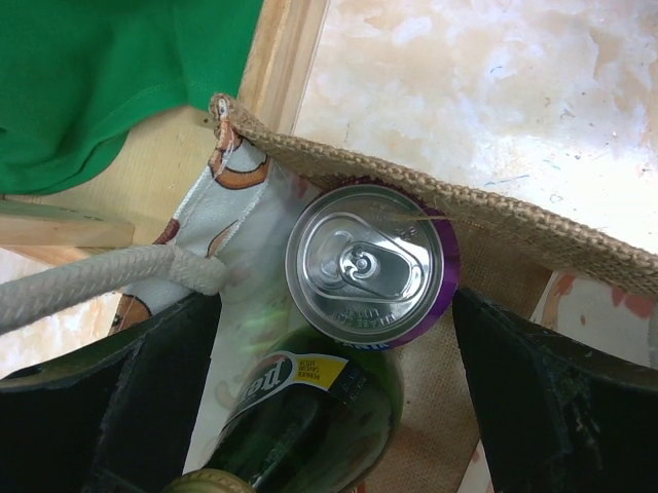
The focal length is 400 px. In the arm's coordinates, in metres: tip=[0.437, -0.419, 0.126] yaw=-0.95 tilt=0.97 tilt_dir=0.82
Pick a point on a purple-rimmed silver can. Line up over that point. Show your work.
Purple-rimmed silver can: at (371, 266)
Where the gripper would land: (336, 298)
Offset right in the picture: about 0.017 m
Offset up in the picture: about 0.011 m
Picture right, in the arm's axes = (cos(yaw), sin(yaw)) = (cos(-0.95), sin(-0.95)) = (0.582, -0.813)
Picture up, in the arm's axes = (-sin(yaw), cos(yaw)) = (0.813, 0.582)
Move = offset right * picture right + offset up * picture up = 0.017 * (0.582, -0.813) + 0.011 * (0.813, 0.582) = (0.019, -0.007) m
Target = tip + move = (0.437, -0.419) + (0.019, -0.007) = (0.456, -0.426) m
Length of the move = sqrt(0.019^2 + (-0.007)^2) = 0.02025 m
Lined up to begin with (within 0.02 m)? 0.02025 >= 0.02, so no
